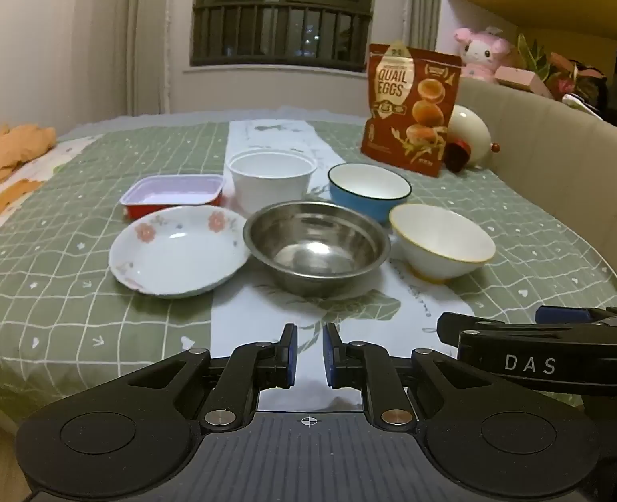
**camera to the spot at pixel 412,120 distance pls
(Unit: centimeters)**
72.0 cm

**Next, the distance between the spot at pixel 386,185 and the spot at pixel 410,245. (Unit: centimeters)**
20.8 cm

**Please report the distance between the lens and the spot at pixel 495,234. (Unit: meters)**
0.496 m

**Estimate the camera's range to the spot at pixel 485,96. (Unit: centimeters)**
86.3 cm

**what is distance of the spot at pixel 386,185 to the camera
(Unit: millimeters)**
509 mm

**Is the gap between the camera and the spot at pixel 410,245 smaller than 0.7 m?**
yes

